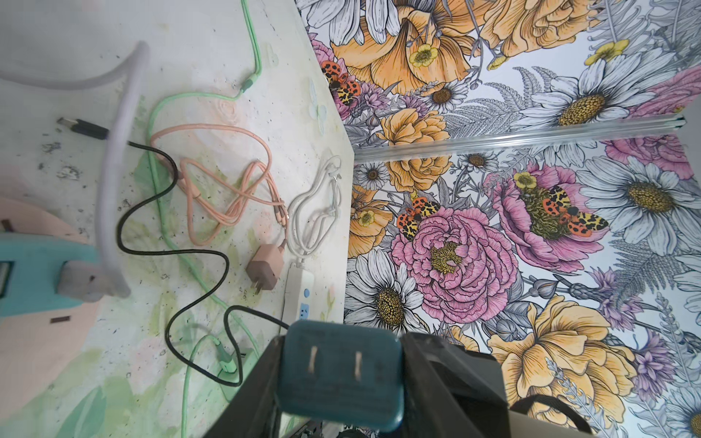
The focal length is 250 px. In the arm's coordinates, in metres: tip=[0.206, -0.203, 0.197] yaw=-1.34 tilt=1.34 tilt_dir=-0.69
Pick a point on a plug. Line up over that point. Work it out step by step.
Plug: at (338, 356)
Where the gripper would land: (69, 322)
Error right in the image ≈ -0.015 m (measured in the arm's xy plane; from this camera angle, the point appears right of the landing spot)
Error up in the image ≈ 0.005 m (measured in the arm's xy plane; from this camera angle, the point appears below the landing spot)
Image right, in the arm's axes = (cos(yaw), sin(yaw)) = (cos(-1.34), sin(-1.34)) = (0.229, -0.973)
Image up, in the arm's axes = (-sin(yaw), cos(yaw)) = (0.973, 0.229)
Move = error right × image right + error up × image up = -0.015 × (0.229, -0.973) + 0.005 × (0.973, 0.229) = (0.001, 0.016) m
Goal = tip + move = (0.206, -0.203) + (0.001, 0.016) = (0.207, -0.187) m
Distance to move = √(0.001² + 0.016²) = 0.016 m
Lined up already (within 0.02 m)? 0.016 < 0.02, so yes
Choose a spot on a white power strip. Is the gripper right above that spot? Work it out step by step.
White power strip: at (299, 292)
Where the gripper would land: (69, 322)
Error right in the image ≈ 0.288 m
Error up in the image ≈ -0.021 m (measured in the arm's xy plane; from this camera angle, the point appears above the landing spot)
Image right, in the arm's axes = (cos(yaw), sin(yaw)) = (cos(-1.34), sin(-1.34)) = (0.229, -0.973)
Image up, in the arm's axes = (-sin(yaw), cos(yaw)) = (0.973, 0.229)
Move = error right × image right + error up × image up = 0.288 × (0.229, -0.973) + (-0.021) × (0.973, 0.229) = (0.046, -0.285) m
Goal = tip + move = (0.206, -0.203) + (0.046, -0.285) = (0.252, -0.488) m
Distance to move = √(0.046² + (-0.285)²) = 0.289 m
Lined up (within 0.02 m)? 0.289 ≥ 0.02, so no
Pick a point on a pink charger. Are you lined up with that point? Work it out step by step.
Pink charger: at (264, 267)
Where the gripper would land: (69, 322)
Error right in the image ≈ 0.190 m
Error up in the image ≈ 0.020 m
Image right, in the arm's axes = (cos(yaw), sin(yaw)) = (cos(-1.34), sin(-1.34)) = (0.229, -0.973)
Image up, in the arm's axes = (-sin(yaw), cos(yaw)) = (0.973, 0.229)
Move = error right × image right + error up × image up = 0.190 × (0.229, -0.973) + 0.020 × (0.973, 0.229) = (0.063, -0.180) m
Goal = tip + move = (0.206, -0.203) + (0.063, -0.180) = (0.269, -0.383) m
Distance to move = √(0.063² + (-0.180)²) = 0.191 m
Lined up (within 0.02 m)? 0.191 ≥ 0.02, so no
